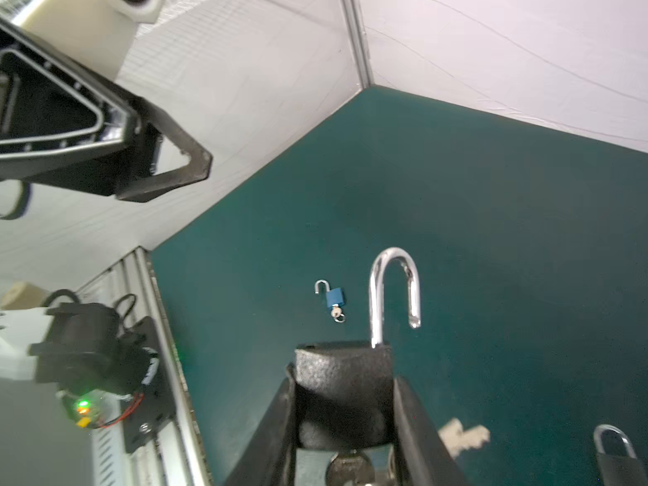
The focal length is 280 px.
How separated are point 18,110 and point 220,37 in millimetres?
555

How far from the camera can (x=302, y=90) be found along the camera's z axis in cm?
72.1

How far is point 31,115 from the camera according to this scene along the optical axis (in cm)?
15.2

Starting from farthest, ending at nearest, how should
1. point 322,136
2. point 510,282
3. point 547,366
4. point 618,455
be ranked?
point 322,136 → point 510,282 → point 547,366 → point 618,455

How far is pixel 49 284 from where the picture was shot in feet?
2.093

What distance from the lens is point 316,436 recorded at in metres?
0.086

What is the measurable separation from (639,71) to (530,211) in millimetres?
222

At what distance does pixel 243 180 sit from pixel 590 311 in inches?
28.35

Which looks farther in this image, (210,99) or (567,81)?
(210,99)

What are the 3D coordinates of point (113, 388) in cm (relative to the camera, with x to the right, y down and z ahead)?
(-28.4, 18.4, 41.1)

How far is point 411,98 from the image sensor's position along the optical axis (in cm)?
68.2

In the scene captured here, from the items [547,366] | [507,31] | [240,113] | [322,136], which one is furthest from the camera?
[322,136]

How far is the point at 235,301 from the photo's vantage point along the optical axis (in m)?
0.493

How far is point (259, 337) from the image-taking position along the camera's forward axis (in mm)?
435

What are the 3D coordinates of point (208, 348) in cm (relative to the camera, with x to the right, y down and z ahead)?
(-17.7, 15.4, 45.8)

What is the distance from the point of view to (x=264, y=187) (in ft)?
2.186

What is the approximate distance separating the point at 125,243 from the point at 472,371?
72.9cm

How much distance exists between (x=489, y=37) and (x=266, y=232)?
53.7 cm

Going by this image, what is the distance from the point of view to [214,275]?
0.550 m

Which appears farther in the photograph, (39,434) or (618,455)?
(39,434)

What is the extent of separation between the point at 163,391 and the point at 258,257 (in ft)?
0.761

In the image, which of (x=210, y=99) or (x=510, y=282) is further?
(x=210, y=99)

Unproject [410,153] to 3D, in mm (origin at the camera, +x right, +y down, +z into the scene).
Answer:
(182, -174, 562)
